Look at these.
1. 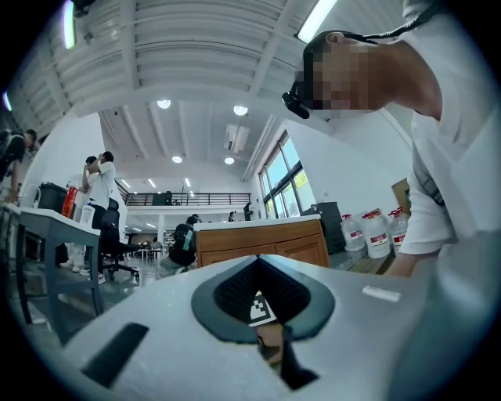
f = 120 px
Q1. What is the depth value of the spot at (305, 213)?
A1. 7.2 ft

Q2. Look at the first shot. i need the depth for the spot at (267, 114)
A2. 15.1 ft

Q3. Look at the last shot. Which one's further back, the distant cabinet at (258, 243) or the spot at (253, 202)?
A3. The spot at (253, 202)

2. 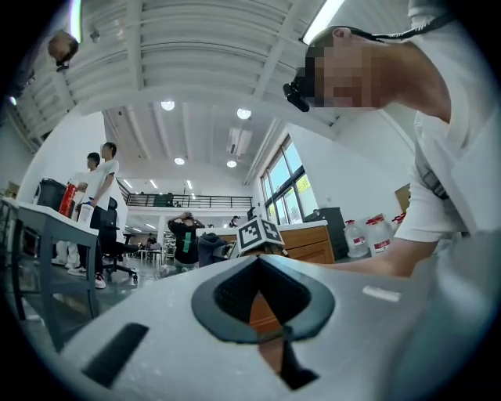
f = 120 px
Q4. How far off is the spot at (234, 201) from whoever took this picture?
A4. 24.2 ft

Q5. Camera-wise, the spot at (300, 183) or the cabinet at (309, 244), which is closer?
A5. The cabinet at (309, 244)

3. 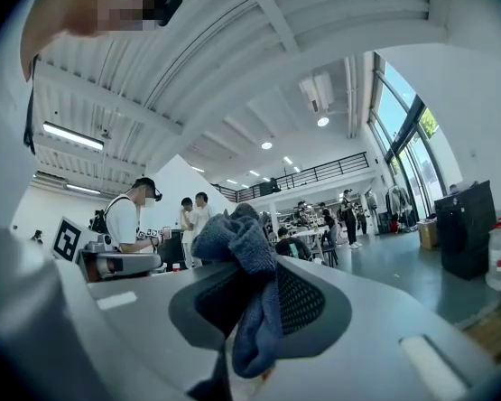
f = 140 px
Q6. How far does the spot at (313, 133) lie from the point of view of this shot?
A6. 21.0 ft

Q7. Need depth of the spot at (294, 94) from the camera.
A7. 14.8 ft

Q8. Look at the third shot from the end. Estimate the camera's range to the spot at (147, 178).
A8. 20.1 ft

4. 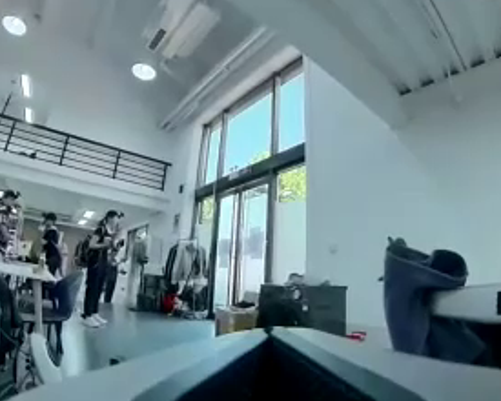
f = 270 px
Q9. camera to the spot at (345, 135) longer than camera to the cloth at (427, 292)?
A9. Yes

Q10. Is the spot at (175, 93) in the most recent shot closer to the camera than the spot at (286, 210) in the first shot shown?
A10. No

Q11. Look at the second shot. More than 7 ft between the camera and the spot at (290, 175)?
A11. Yes

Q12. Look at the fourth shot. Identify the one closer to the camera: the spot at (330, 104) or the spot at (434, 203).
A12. The spot at (434, 203)

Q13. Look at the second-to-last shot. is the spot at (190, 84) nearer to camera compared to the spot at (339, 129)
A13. Yes

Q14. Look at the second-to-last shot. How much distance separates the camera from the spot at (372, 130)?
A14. 12.7 ft

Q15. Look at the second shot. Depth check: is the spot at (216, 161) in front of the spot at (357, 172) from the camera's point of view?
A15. No

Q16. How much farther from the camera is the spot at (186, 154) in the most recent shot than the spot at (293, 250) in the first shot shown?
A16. 20.3 ft

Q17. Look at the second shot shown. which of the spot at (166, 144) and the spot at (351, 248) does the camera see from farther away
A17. The spot at (166, 144)

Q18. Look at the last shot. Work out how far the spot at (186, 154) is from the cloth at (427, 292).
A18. 22.3 ft

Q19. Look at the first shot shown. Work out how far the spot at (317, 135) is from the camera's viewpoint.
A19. 9.0 ft

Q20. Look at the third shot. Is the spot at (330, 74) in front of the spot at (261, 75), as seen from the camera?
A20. No

